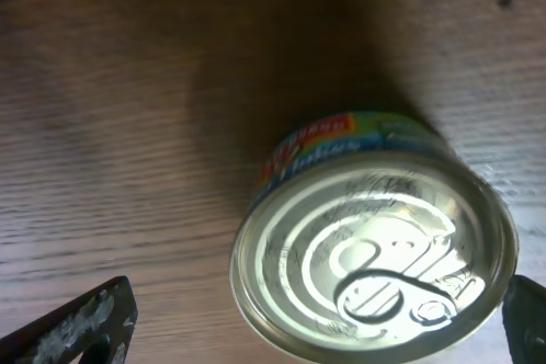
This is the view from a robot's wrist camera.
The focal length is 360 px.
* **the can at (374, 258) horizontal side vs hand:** right
